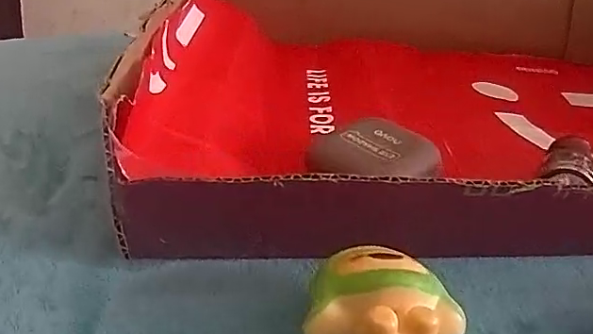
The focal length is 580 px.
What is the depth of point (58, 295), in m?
0.185
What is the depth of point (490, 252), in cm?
22.4
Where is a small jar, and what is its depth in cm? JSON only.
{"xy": [568, 158], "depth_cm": 24.3}
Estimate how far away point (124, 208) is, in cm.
18.5
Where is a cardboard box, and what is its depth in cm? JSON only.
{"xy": [469, 220], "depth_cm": 20.6}
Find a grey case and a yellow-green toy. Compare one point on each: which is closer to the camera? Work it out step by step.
Grey case: pixel (374, 149), depth ≈ 24.6 cm
Yellow-green toy: pixel (384, 319), depth ≈ 15.1 cm
Comparison: 15.1 < 24.6
Closer to the camera: yellow-green toy
